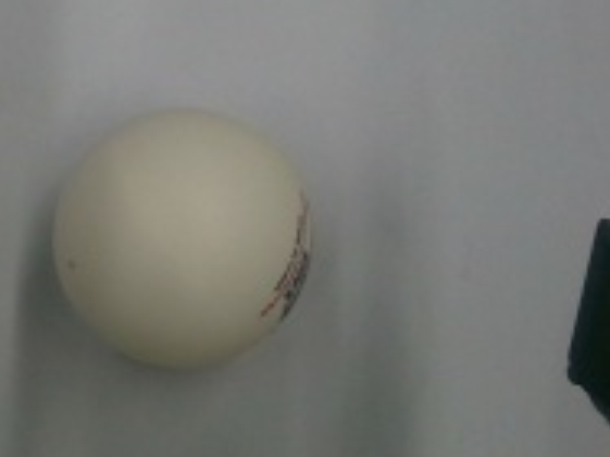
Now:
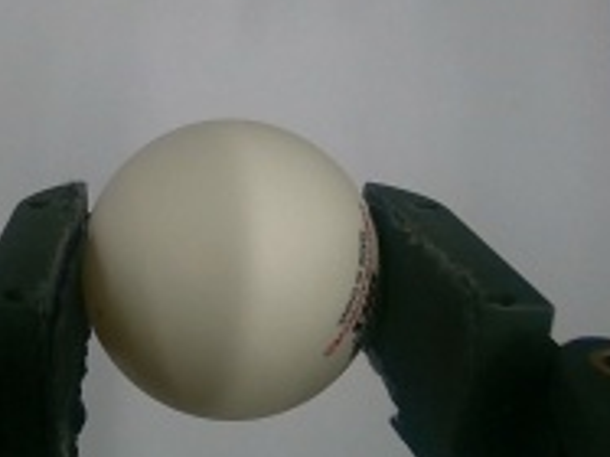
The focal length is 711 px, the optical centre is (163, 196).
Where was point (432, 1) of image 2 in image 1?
out of view
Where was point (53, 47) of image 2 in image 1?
out of view
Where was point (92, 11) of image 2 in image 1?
out of view
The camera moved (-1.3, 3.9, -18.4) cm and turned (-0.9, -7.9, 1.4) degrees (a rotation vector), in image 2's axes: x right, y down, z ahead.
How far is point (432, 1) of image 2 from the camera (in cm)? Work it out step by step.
Same point in image 1: out of view, so can't triangulate
Depth by eye ≈ 31.2 cm
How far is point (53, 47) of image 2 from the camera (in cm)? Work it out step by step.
Same point in image 1: out of view, so can't triangulate
Depth by eye ≈ 33.8 cm
